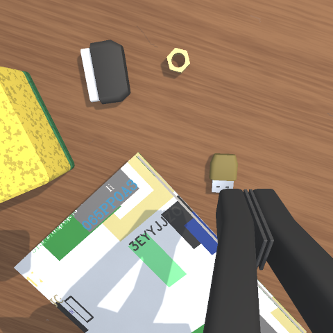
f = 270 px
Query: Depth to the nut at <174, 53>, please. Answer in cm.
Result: ~16.2 centimetres
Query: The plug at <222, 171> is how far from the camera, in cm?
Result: ~17.6 centimetres
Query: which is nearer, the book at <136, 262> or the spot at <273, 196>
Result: the spot at <273, 196>
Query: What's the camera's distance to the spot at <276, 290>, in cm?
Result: ~20.1 centimetres
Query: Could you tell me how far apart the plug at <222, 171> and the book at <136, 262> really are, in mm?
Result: ~89 millimetres
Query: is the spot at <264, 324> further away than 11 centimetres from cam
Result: yes
